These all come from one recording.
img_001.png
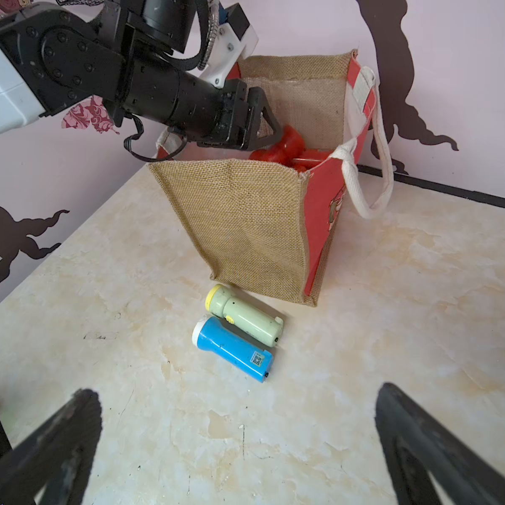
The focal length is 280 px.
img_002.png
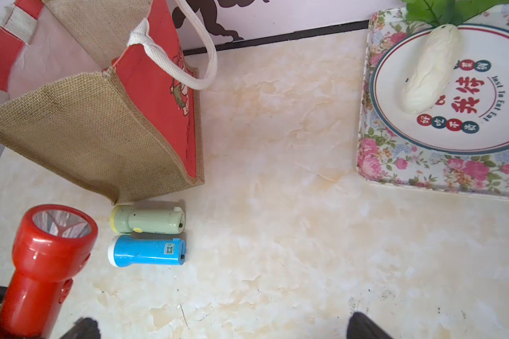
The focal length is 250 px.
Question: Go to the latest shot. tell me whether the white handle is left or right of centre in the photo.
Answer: Left

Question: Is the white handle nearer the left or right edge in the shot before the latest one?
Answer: Right

